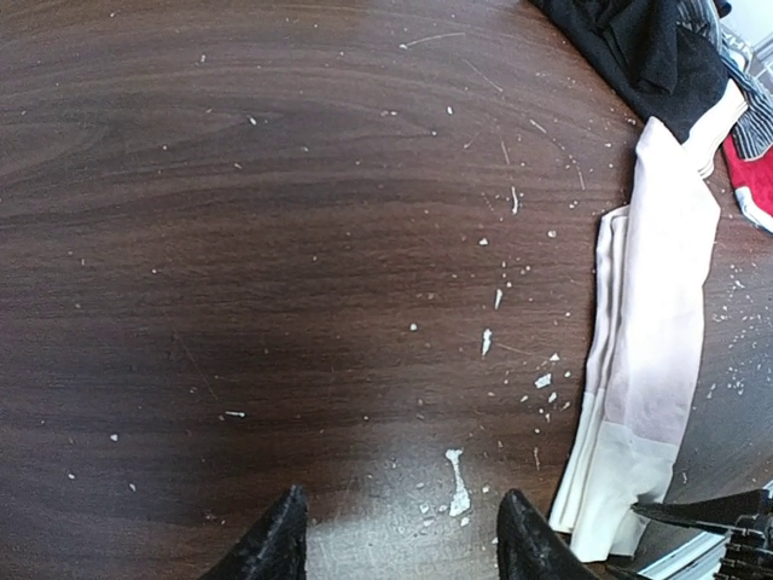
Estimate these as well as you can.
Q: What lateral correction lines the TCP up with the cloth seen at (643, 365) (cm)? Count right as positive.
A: 14.1
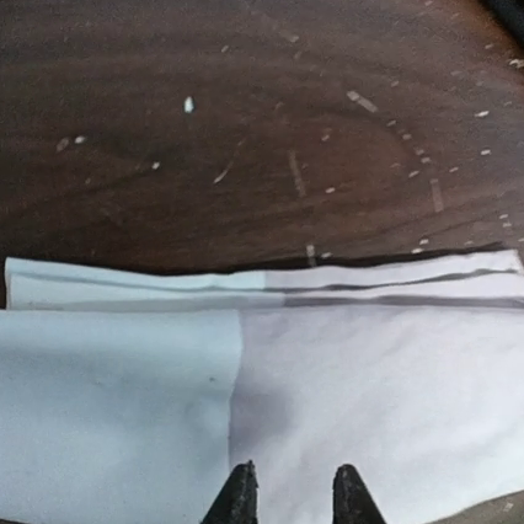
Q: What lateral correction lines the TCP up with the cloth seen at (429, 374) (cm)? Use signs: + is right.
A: 4.5
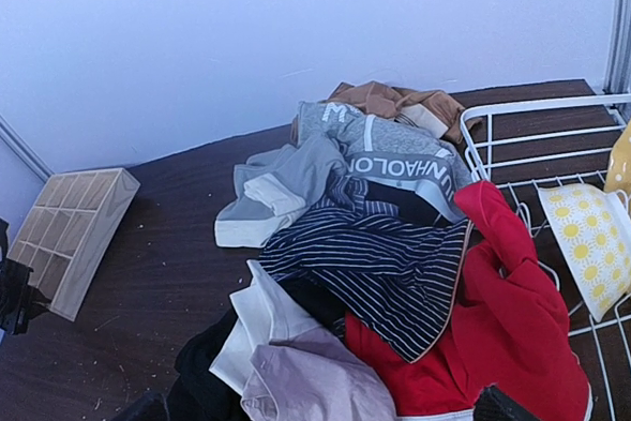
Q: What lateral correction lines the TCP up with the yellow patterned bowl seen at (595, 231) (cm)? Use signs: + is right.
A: 18.7
